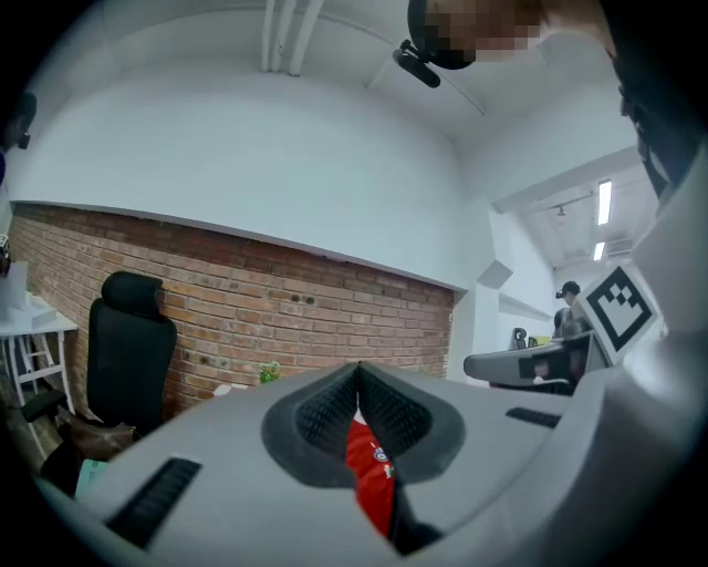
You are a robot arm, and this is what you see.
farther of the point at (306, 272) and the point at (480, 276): the point at (480, 276)
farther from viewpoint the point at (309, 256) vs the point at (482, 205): the point at (482, 205)
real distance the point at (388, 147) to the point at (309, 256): 91.7 centimeters
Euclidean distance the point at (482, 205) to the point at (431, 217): 50.3 centimeters
